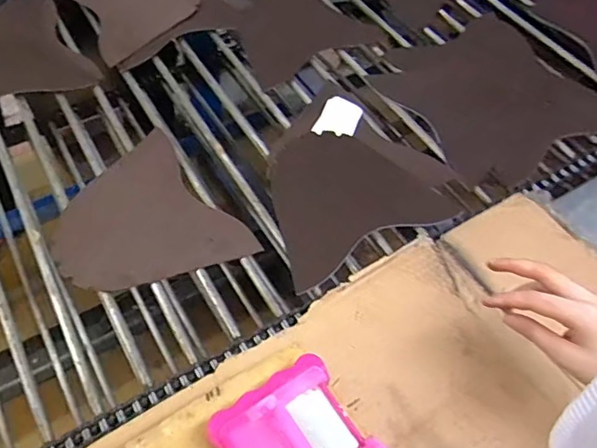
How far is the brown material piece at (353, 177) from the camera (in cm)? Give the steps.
Edge pixels: (288, 260), (455, 175)
Physical size ≈ 26.8 cm
Apparent size = √((455 - 288)² + (260 - 175)²) = 187 px
Focal length ≈ 500 px
Distance = focal length · physical size / apparent size = 500 · 26.8 / 187 = 71.7 cm
